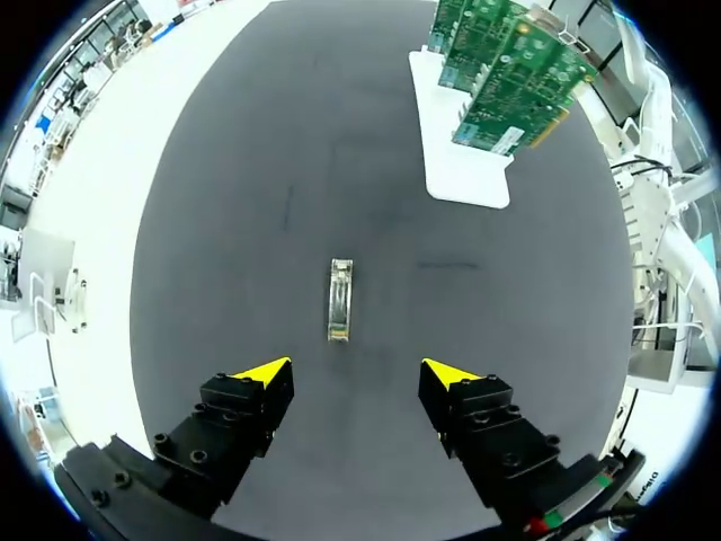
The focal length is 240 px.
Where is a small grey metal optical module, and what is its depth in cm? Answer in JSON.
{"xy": [340, 299], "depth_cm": 16.6}
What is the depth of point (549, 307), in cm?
17.2
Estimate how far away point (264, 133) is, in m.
0.186
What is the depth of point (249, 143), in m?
0.184
